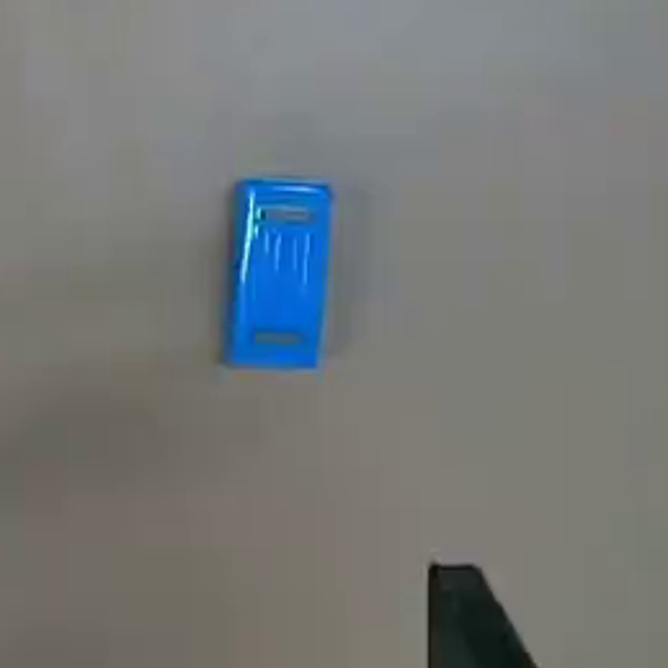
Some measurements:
Measured end to end, the eraser is approximately 0.11 m.
For the eraser, the width is 0.06 m.
